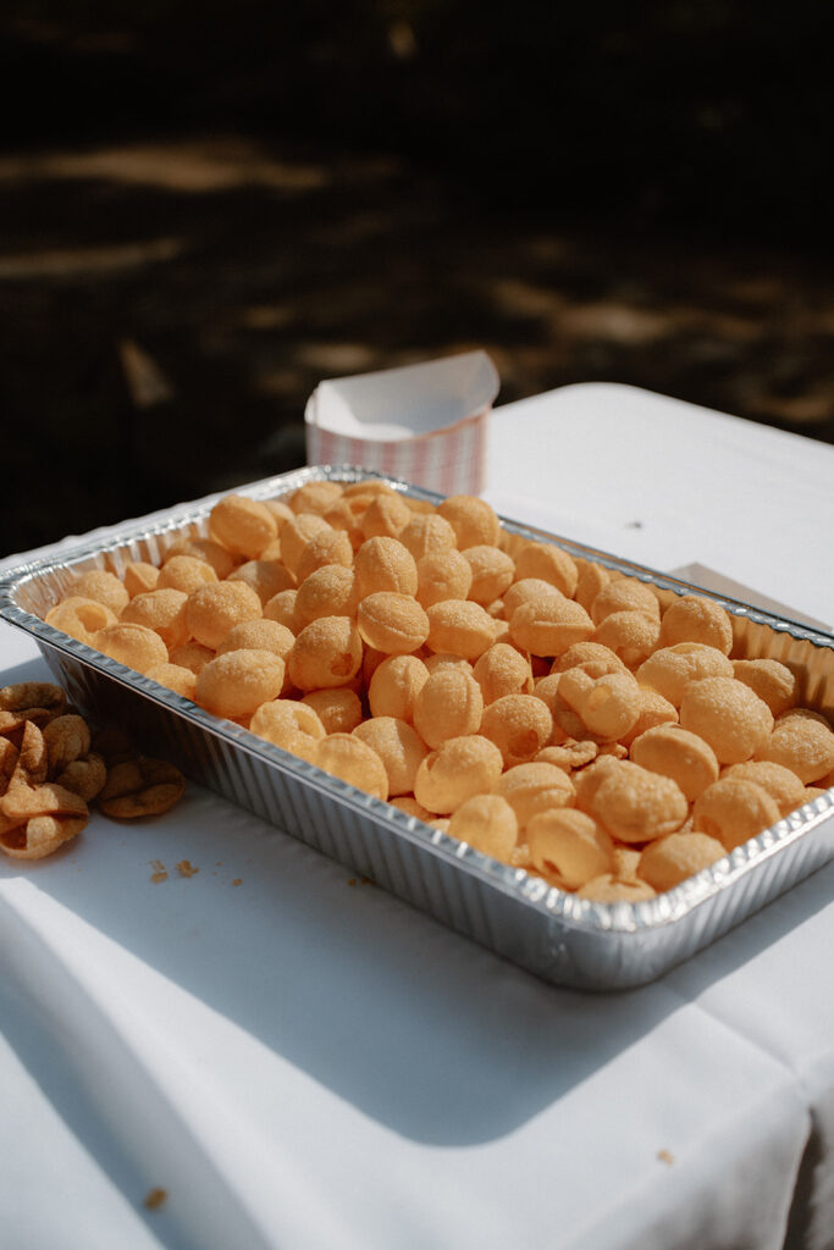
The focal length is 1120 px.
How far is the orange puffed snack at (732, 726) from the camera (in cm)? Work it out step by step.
Endpoints: (688, 686), (756, 752)
Actual span: about 6.4 cm
Apparent span = sqrt((756 - 688)^2 + (752 - 686)^2) = 95 px
Depth = focal length * actual span / apparent span = 1120 * 6.4 / 95 = 75.5 cm
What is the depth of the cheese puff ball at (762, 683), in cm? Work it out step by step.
Endpoints: (735, 660), (785, 712)
Actual span: about 5.4 cm
Apparent span = sqrt((785 - 735)^2 + (712 - 660)^2) = 72 px
Depth = focal length * actual span / apparent span = 1120 * 5.4 / 72 = 84.0 cm
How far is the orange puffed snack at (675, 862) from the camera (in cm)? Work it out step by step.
Endpoints: (640, 879), (712, 837)
Actual span: about 4.9 cm
Apparent span = sqrt((712 - 640)^2 + (879 - 837)^2) = 83 px
Depth = focal length * actual span / apparent span = 1120 * 4.9 / 83 = 66.1 cm
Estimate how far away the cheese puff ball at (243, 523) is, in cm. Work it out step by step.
Endpoints: (209, 527), (277, 527)
Actual span: about 6.5 cm
Apparent span = 277 - 209 = 68 px
Depth = focal length * actual span / apparent span = 1120 * 6.5 / 68 = 107.1 cm
